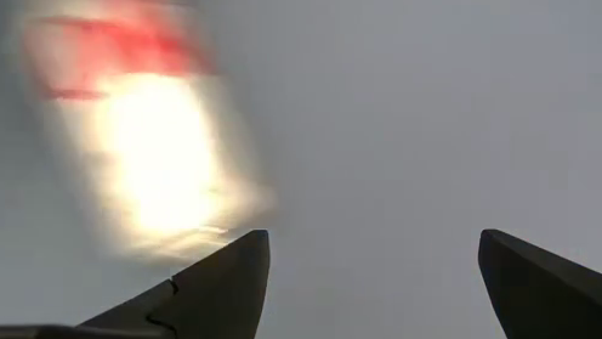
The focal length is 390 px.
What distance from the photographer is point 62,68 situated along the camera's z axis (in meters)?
0.22

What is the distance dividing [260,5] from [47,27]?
0.12 meters

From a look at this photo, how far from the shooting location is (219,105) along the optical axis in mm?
244

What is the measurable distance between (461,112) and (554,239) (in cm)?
13.1

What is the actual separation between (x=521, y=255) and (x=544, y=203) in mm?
267

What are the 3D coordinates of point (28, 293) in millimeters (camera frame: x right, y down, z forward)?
(-135, 62, 206)

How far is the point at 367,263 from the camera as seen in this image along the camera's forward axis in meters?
0.26

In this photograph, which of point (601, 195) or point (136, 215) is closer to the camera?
point (136, 215)

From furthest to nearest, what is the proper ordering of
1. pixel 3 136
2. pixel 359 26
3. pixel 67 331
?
pixel 359 26 > pixel 3 136 > pixel 67 331

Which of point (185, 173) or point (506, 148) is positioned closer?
point (185, 173)

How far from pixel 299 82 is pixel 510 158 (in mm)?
179

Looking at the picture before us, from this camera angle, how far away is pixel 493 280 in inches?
3.69

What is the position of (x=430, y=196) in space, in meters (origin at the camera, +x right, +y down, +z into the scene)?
(0.093, 0.019, 0.275)

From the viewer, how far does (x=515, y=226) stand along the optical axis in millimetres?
291

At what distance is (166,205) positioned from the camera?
228 millimetres

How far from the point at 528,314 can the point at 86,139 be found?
223 millimetres

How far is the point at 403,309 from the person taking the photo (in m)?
0.26

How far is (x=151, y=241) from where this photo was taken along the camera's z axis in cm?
22.4

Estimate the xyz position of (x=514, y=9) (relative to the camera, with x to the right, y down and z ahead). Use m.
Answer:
(0.182, -0.137, 0.322)

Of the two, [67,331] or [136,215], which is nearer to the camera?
[67,331]

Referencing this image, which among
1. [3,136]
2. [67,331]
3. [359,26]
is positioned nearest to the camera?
[67,331]

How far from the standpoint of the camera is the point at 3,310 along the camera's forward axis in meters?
0.20

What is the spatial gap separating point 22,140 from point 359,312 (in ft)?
0.70
